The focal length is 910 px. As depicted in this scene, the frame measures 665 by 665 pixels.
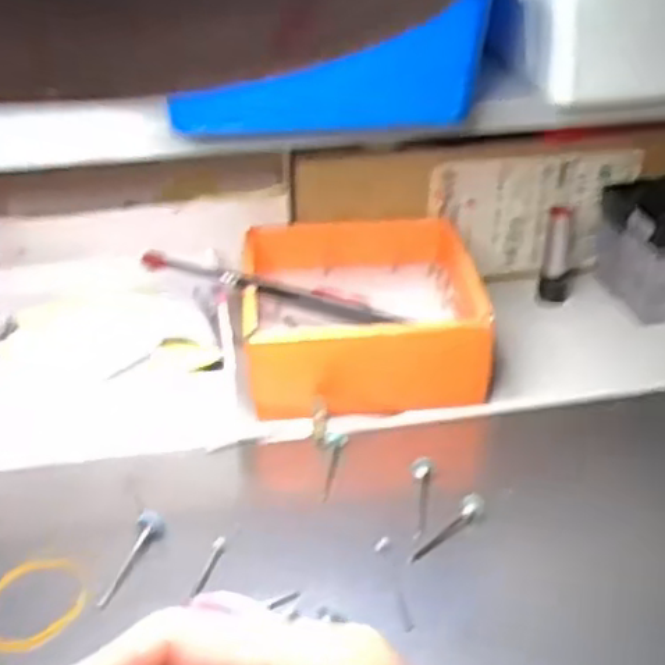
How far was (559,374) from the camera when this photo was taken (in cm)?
48.6

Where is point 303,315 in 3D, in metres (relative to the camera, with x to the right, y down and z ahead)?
(-0.015, -0.009, 0.498)

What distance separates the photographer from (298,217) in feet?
1.818

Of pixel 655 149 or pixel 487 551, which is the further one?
pixel 655 149

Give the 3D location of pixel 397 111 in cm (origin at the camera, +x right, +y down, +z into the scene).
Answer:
(2.9, -9.9, 41.4)

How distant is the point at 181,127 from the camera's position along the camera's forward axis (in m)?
0.405

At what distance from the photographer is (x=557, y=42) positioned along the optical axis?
1.350 feet

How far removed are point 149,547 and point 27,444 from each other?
4.74 inches

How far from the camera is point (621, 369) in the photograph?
0.490 metres

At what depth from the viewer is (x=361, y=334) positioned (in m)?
0.438

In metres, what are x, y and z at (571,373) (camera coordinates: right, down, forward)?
(0.128, 0.022, 0.486)

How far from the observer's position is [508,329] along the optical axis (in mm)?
528

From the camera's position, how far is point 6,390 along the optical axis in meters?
0.462

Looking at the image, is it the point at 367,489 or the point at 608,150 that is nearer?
the point at 367,489

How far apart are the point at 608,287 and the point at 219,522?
0.296 meters

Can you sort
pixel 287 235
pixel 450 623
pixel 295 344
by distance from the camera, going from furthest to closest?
pixel 287 235, pixel 295 344, pixel 450 623

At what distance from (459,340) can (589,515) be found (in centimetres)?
10.4

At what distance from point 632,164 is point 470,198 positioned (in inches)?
3.94

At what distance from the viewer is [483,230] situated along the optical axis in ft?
1.809

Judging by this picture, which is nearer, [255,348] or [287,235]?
[255,348]

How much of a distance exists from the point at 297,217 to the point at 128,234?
9.9cm

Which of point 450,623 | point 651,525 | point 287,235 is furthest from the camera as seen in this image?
point 287,235
